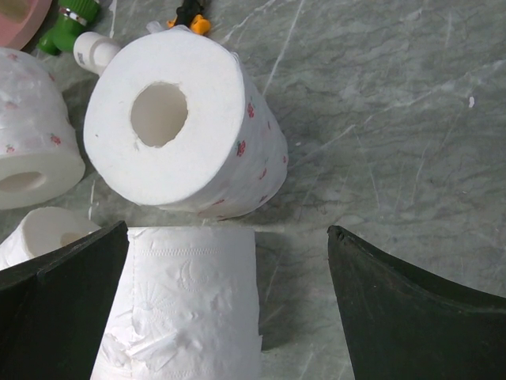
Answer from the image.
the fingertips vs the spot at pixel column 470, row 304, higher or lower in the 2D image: Higher.
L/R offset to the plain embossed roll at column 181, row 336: 26 mm left.
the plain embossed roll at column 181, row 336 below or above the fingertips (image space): Below.
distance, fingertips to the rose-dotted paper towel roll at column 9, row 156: 222 mm.
